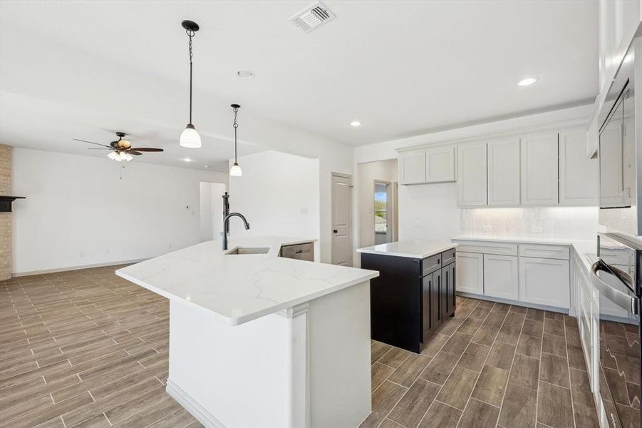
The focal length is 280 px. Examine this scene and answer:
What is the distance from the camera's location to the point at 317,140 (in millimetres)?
5344

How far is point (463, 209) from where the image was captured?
477 centimetres

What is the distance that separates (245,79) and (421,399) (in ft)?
10.8

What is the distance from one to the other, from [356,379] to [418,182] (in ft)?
12.6

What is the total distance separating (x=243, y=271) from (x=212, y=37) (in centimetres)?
189

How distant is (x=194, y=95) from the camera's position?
3365 millimetres

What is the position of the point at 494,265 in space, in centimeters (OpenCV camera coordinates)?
(244, 73, 402)

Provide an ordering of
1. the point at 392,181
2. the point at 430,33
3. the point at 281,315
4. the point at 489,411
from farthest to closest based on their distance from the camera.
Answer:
1. the point at 392,181
2. the point at 430,33
3. the point at 489,411
4. the point at 281,315

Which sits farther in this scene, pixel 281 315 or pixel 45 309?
pixel 45 309

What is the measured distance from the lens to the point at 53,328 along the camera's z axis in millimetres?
3406

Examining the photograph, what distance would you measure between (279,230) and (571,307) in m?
4.98

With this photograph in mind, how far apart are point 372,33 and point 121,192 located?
8.00 m

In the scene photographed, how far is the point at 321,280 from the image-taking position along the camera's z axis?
160 centimetres

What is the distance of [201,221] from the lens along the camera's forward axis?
10.7m

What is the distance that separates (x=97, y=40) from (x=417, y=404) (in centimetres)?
373

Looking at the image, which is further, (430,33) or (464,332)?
(464,332)

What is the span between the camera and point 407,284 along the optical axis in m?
2.68

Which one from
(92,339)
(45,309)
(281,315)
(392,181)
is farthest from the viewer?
(392,181)

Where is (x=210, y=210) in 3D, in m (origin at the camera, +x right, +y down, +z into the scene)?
(-4.35, -0.15, 11.23)

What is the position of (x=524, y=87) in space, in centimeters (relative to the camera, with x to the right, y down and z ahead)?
(236, -146, 330)

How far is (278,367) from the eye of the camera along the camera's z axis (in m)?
1.38

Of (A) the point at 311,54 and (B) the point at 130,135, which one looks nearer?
(A) the point at 311,54

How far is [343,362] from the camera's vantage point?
5.32 ft
